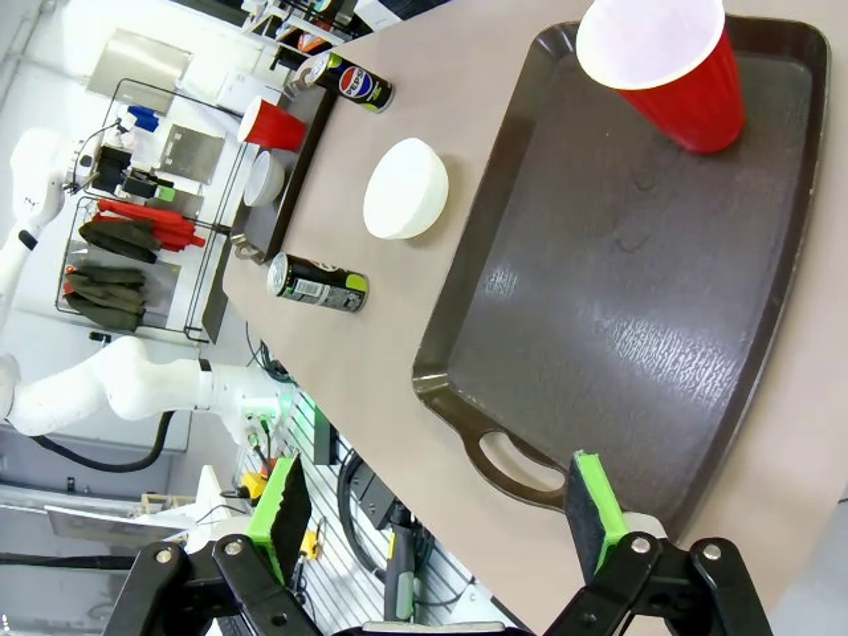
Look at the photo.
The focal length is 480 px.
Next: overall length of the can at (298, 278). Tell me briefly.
About 122 millimetres.

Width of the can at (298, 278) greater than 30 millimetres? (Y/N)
Y

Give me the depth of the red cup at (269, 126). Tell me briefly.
780 millimetres or so.

